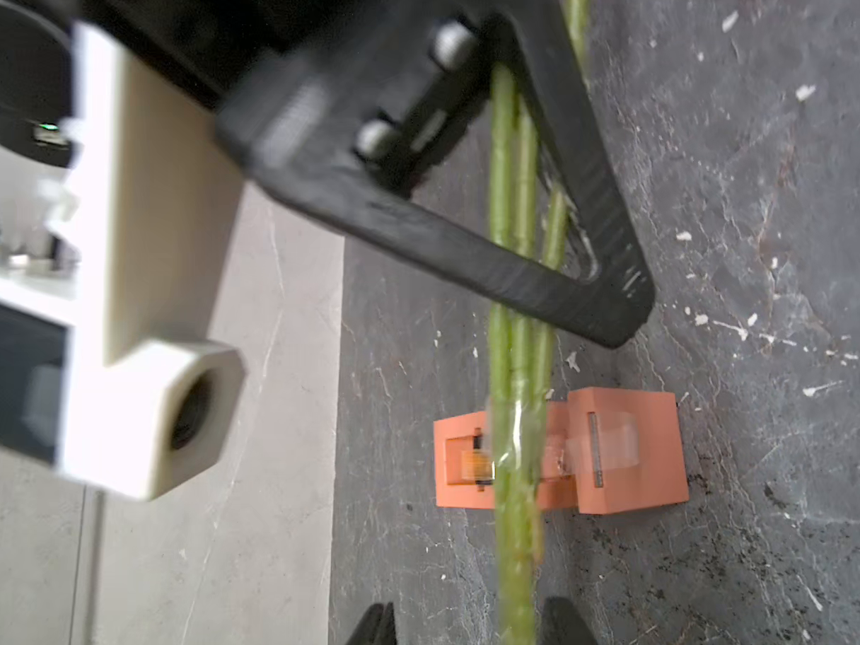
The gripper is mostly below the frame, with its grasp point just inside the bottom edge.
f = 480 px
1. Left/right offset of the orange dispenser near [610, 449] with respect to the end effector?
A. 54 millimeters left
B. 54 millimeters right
B
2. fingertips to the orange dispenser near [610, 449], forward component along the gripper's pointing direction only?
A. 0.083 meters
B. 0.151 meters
A
